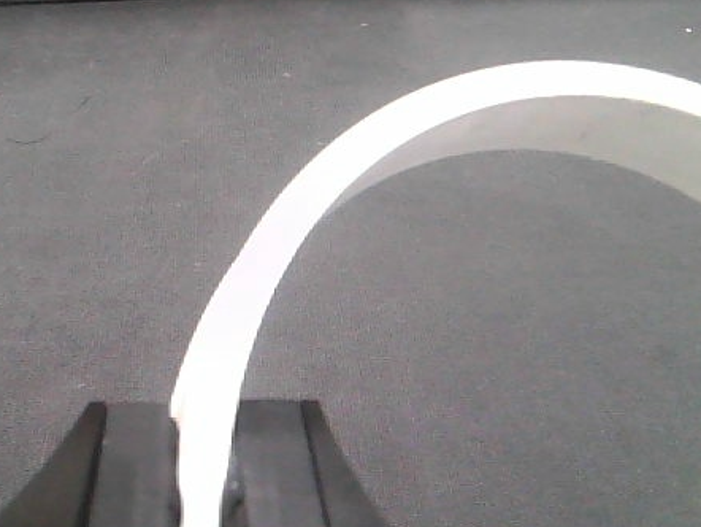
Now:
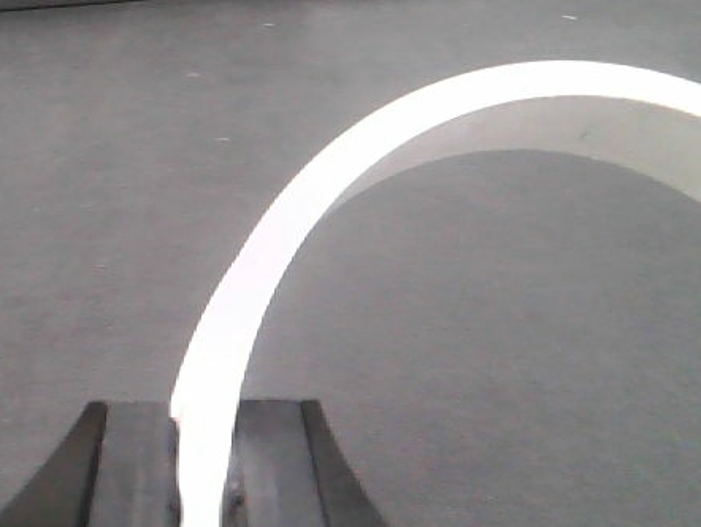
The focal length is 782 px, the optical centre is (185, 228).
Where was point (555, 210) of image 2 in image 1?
[680, 235]
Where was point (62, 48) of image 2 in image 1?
[153, 41]
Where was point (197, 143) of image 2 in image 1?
[293, 146]
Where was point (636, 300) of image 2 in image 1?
out of view
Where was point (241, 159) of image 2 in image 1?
hidden
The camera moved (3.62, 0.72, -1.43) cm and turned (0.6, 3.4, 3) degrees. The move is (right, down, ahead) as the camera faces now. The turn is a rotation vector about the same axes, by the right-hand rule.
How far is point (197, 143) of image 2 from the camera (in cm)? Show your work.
In image 1: (293, 146)
Lens distortion: small
With the camera's turn undone = (293, 146) rotated by (-0.6, -3.4, -3) degrees = (242, 150)
Parallax in x = 242 - 197 = 45 px
Pixels from centre = 242 - 185 = 57 px
Depth = (focal length * move right - pixels from centre * move ahead) / parallax = (782 * 3.62 - 57 * (-1.43)) / 45 = (2830.84 - (-81.51)) / 45 = 2912.35 / 45 = 64.7 cm
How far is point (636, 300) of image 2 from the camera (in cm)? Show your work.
In image 1: out of view, so can't triangulate
Estimated depth ~ 49.5 cm
